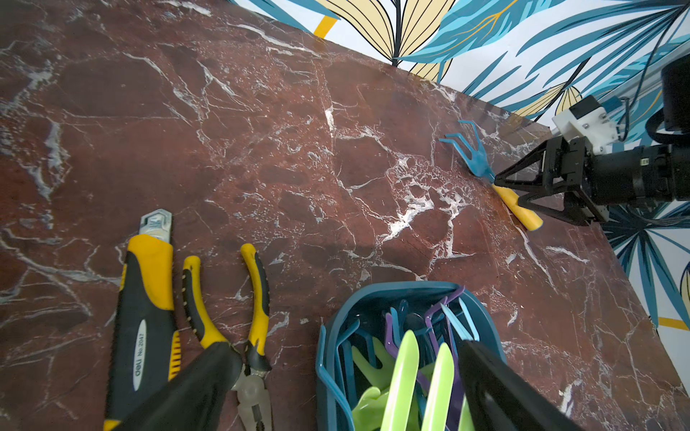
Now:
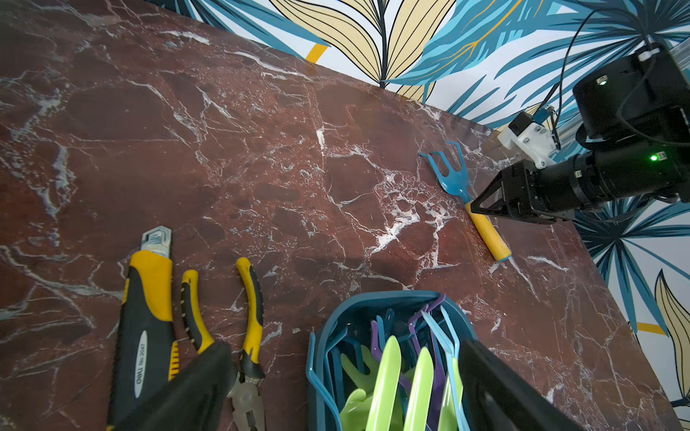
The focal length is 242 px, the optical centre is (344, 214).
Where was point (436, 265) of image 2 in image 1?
[450, 255]
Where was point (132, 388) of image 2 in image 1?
[131, 380]
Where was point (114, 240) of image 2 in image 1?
[111, 223]
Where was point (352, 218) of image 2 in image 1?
[362, 204]
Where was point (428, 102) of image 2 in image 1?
[443, 82]
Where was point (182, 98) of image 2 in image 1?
[182, 73]
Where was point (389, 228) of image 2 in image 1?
[402, 215]
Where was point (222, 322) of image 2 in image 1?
[226, 311]
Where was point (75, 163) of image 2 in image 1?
[68, 141]
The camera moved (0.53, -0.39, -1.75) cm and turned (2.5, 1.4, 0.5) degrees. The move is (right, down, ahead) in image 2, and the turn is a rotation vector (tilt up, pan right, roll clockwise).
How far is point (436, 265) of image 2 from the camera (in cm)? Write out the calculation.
Match in image 1: (450, 255)
Lens distortion: small
With the camera's turn undone = (450, 255) rotated by (-2.5, -1.4, -0.5) degrees = (444, 265)
Disparity in x = 444 - 436 = 8 px, too small to triangulate
Estimated depth: about 34.2 cm
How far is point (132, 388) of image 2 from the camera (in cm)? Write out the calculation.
Match in image 1: (131, 380)
Lens distortion: small, but non-square pixels can throw off triangulation
Estimated depth: about 15.7 cm
